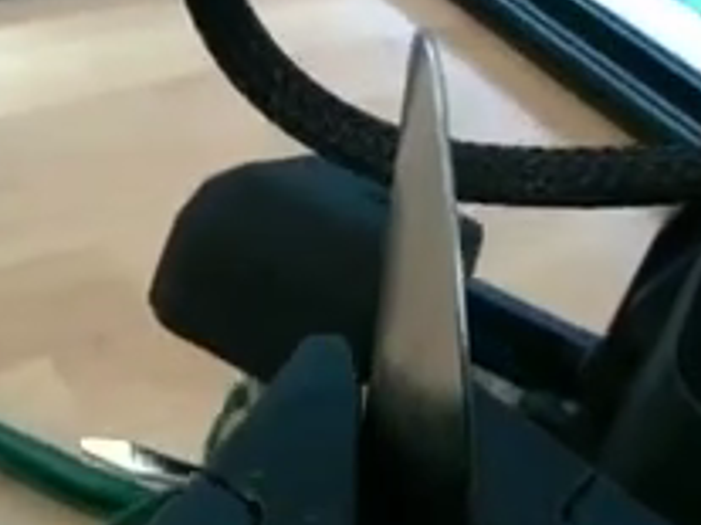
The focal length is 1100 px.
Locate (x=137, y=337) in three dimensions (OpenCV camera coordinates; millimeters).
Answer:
(-83, 28, 419)

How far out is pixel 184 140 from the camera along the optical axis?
519 millimetres

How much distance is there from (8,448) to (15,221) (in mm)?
125

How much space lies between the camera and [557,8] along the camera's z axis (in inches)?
27.87

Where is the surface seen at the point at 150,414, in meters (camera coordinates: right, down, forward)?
(-0.072, 0.054, 0.393)

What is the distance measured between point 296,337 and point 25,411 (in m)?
0.244

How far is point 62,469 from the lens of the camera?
0.352 metres

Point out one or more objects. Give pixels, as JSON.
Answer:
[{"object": "thin silver metal blade", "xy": [421, 299]}]

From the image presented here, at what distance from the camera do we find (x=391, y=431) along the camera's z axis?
0.088 m

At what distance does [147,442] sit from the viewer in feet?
1.258

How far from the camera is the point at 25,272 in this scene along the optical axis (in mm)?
427

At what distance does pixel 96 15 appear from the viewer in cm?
58.2

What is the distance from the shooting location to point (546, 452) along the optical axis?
0.266 ft
